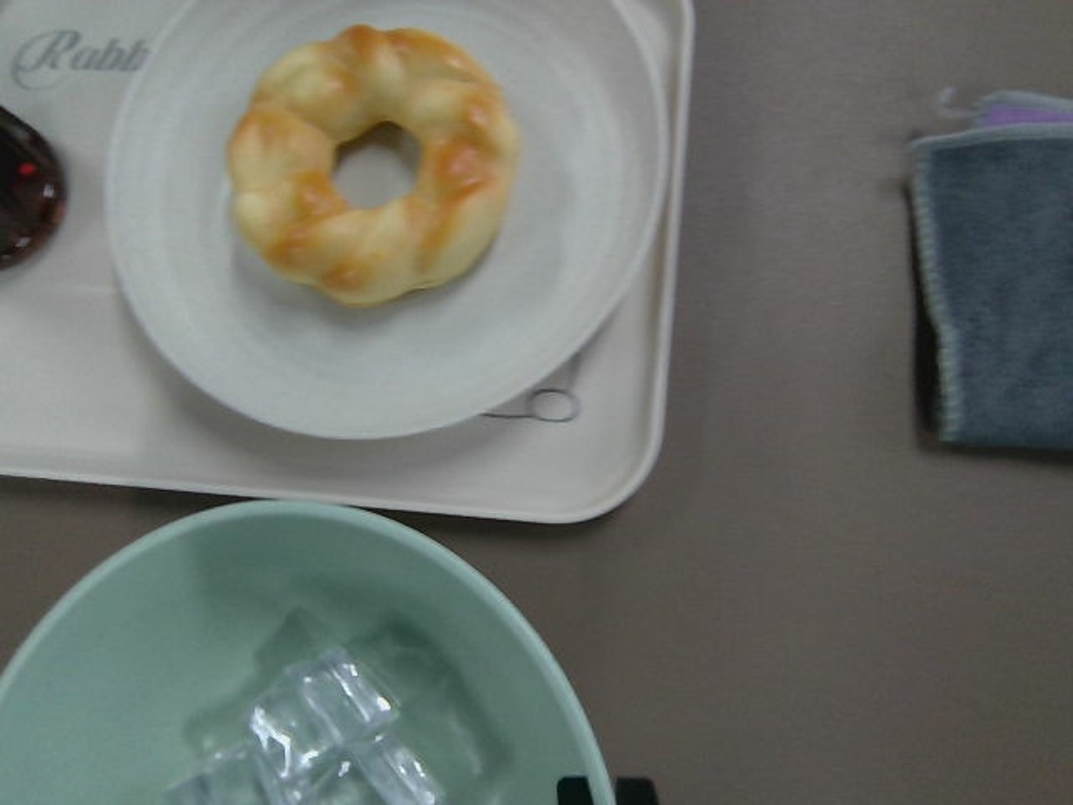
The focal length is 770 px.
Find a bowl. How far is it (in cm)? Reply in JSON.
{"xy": [139, 678], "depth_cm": 18.6}
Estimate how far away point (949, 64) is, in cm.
29.3
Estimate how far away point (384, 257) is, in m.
0.263
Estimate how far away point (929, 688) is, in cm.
25.6
